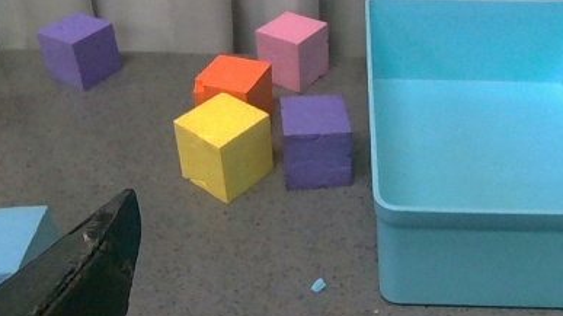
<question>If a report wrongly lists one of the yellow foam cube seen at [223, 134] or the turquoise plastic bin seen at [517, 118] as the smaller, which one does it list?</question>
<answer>the turquoise plastic bin</answer>
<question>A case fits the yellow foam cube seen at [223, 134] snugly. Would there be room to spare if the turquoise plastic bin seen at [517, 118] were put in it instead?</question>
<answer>no</answer>
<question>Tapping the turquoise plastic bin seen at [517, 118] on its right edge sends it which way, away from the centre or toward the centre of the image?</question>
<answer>toward the centre</answer>
